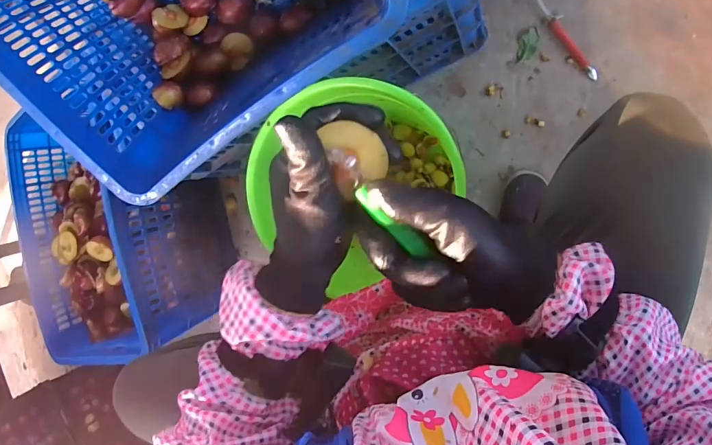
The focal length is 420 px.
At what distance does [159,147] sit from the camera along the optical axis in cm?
49.0

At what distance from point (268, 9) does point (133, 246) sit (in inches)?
16.61

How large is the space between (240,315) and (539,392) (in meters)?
0.211

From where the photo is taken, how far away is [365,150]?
28.3 cm

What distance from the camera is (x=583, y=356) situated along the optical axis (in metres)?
0.272

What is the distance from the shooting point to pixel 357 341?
52.1cm

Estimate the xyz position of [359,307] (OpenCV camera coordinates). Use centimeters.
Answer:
(0.4, 9.7, 47.3)

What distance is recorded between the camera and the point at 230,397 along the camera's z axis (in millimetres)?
300

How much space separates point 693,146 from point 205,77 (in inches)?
23.83

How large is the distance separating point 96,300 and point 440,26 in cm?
80.3

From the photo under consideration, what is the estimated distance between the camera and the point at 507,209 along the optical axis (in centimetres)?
64.2

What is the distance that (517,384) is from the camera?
231mm

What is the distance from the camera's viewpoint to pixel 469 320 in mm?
394

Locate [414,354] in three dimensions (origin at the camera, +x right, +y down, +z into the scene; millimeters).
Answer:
(52, 114, 353)

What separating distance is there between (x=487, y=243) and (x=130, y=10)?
23.04 inches

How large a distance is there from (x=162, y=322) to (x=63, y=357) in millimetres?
301

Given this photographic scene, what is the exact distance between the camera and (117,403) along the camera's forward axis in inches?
17.32

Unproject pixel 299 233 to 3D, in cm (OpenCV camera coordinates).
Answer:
(-3.8, 0.7, 28.3)
